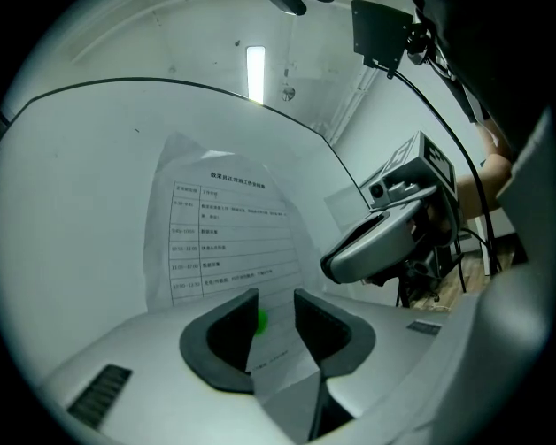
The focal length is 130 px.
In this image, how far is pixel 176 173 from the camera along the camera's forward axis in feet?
0.391

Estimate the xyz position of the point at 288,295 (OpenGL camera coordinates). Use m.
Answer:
(0.012, -0.087, -0.148)

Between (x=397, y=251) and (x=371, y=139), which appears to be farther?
(x=371, y=139)

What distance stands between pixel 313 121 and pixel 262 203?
3.161 m

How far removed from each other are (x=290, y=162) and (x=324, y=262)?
0.806 ft

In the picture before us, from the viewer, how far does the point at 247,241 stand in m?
0.146

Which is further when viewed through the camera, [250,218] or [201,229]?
[250,218]

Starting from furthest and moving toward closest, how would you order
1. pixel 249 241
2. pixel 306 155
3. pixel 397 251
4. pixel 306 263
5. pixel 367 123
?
pixel 367 123
pixel 306 155
pixel 306 263
pixel 249 241
pixel 397 251

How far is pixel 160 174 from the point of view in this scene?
10.9cm

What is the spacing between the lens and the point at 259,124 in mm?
289

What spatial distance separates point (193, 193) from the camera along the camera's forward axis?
125 millimetres

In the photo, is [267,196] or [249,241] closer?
[249,241]

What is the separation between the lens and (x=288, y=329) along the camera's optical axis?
0.128 metres

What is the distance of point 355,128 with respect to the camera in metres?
2.170

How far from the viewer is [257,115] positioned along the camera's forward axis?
0.307 metres

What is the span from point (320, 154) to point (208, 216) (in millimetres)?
460

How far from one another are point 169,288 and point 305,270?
0.159 meters

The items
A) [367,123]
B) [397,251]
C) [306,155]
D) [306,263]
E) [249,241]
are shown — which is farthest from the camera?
[367,123]

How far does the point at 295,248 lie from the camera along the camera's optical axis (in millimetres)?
186

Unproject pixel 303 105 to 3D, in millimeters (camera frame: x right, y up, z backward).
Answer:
(475, 2187, -2009)

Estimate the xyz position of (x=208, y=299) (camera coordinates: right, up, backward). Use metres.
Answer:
(-0.061, -0.068, -0.100)

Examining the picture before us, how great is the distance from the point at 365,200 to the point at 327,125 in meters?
2.564

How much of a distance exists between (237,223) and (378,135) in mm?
2988
